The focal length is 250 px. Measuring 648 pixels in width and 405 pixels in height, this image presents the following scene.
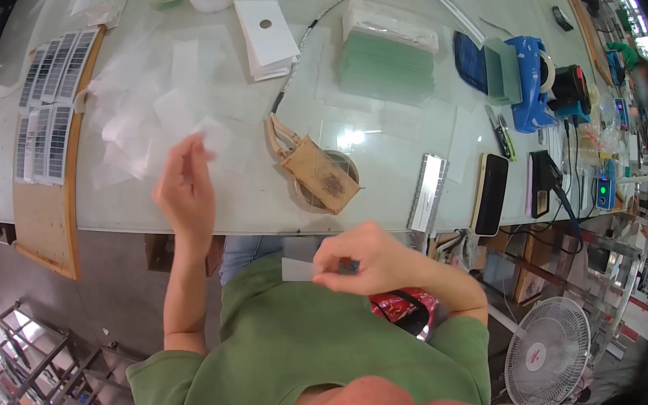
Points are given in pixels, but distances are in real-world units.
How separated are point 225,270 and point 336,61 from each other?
0.455m

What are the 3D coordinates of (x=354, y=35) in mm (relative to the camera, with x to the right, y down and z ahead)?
(48, -238, 303)

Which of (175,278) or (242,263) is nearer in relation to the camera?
(175,278)

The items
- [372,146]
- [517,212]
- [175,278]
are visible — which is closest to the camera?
[175,278]

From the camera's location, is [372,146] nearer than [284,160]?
No

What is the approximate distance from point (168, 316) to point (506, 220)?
2.207 feet

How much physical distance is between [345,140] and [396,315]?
0.700 m

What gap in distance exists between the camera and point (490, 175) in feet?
1.328

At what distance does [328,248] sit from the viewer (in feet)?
0.829

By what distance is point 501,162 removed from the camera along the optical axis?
410mm

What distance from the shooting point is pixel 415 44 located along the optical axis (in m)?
0.305

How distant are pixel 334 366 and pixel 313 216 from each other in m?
0.215

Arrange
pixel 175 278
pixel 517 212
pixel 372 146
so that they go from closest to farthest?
pixel 175 278 → pixel 372 146 → pixel 517 212

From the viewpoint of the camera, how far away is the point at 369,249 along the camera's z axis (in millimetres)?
245

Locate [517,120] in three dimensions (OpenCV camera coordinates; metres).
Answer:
(0.430, -0.179, 0.412)

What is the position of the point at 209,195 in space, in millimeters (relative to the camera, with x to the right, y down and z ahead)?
(-126, -8, 258)

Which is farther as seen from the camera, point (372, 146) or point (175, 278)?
point (372, 146)

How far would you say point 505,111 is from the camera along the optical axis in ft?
1.355

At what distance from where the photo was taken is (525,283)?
0.928 metres

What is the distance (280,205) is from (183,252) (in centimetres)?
15.7

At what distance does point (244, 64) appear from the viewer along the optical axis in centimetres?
32.3

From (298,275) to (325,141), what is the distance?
19.1 centimetres

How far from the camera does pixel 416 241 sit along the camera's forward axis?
0.974 meters
